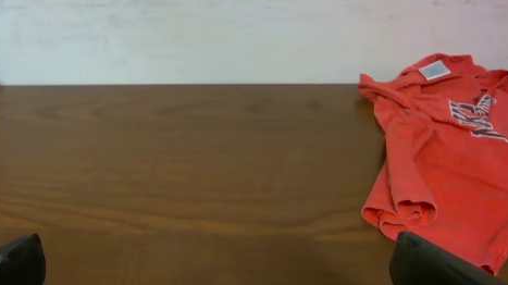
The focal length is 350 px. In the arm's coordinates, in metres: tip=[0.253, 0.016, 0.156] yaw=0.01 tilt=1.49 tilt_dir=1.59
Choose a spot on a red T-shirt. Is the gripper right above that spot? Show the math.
Red T-shirt: at (471, 184)
Spot straight below the gripper: below the picture
Offset right in the picture ≈ 0.247 m
Offset up in the picture ≈ 0.221 m
Picture right, in the arm's axes = (cos(yaw), sin(yaw)) = (cos(0.01), sin(0.01)) = (1.000, 0.010)
Picture up, in the arm's axes = (-sin(yaw), cos(yaw)) = (-0.010, 1.000)
Move = offset right × picture right + offset up × picture up = 0.247 × (1.000, 0.010) + 0.221 × (-0.010, 1.000) = (0.245, 0.223) m
New position = tip + move = (0.253, 0.016) + (0.245, 0.223) = (0.498, 0.239) m
Distance to move = √(0.245² + 0.223²) = 0.331 m
Lined up (within 0.02 m)? 0.331 ≥ 0.02, so no
